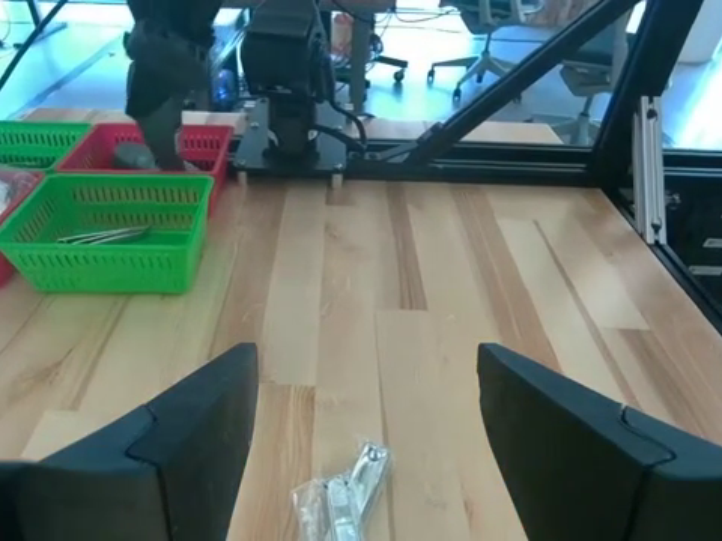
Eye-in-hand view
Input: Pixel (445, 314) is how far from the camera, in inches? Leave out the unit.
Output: 15.7
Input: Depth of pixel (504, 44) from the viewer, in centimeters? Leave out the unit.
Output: 359.2
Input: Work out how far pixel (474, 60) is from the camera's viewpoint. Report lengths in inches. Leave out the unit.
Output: 133.9
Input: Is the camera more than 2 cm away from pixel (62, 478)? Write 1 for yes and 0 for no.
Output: 1
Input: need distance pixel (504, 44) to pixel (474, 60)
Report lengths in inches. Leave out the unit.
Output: 14.8
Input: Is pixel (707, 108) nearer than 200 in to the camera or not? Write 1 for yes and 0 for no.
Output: 1
